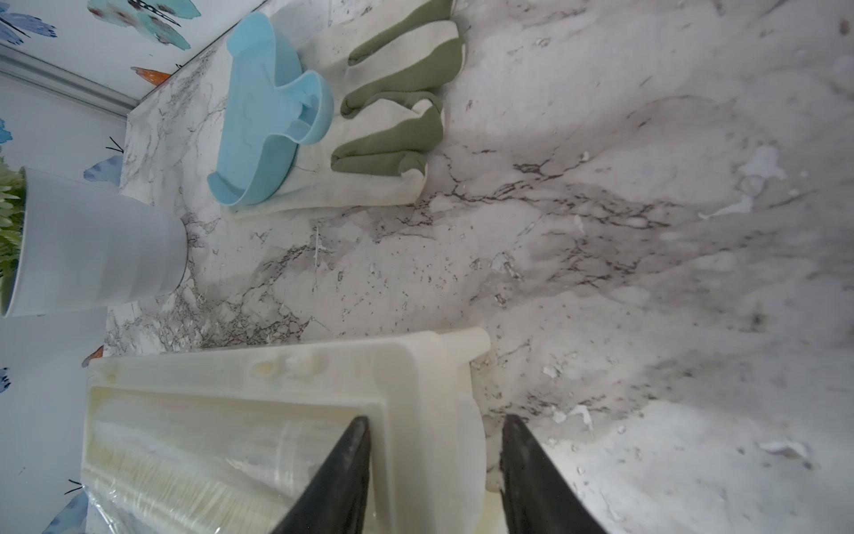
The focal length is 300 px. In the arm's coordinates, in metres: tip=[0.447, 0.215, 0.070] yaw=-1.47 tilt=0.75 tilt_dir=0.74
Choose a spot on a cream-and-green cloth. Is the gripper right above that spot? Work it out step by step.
Cream-and-green cloth: pixel (393, 116)
Where the gripper would land: (430, 435)
Error right in the picture ≈ -0.054 m
Error up in the picture ≈ 0.144 m
Picture right, in the arm's axes = (cos(yaw), sin(yaw)) = (cos(-1.47), sin(-1.47)) = (0.101, -0.995)
Picture up, in the arm's axes = (-sin(yaw), cos(yaw)) = (0.995, 0.101)
Move = error right × picture right + error up × picture up = -0.054 × (0.101, -0.995) + 0.144 × (0.995, 0.101) = (0.138, 0.068) m
New position = tip + move = (0.447, 0.215) + (0.138, 0.068) = (0.585, 0.283) m
Distance to move = √(0.138² + 0.068²) = 0.154 m
Lined up (within 0.02 m)? 0.154 ≥ 0.02, so no
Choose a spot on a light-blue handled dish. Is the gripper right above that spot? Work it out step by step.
Light-blue handled dish: pixel (263, 116)
Where the gripper would land: (430, 435)
Error right in the picture ≈ -0.199 m
Error up in the picture ≈ 0.190 m
Picture right, in the arm's axes = (cos(yaw), sin(yaw)) = (cos(-1.47), sin(-1.47)) = (0.101, -0.995)
Picture up, in the arm's axes = (-sin(yaw), cos(yaw)) = (0.995, 0.101)
Move = error right × picture right + error up × picture up = -0.199 × (0.101, -0.995) + 0.190 × (0.995, 0.101) = (0.169, 0.217) m
New position = tip + move = (0.447, 0.215) + (0.169, 0.217) = (0.616, 0.432) m
Distance to move = √(0.169² + 0.217²) = 0.275 m
Lined up (within 0.02 m)? 0.275 ≥ 0.02, so no
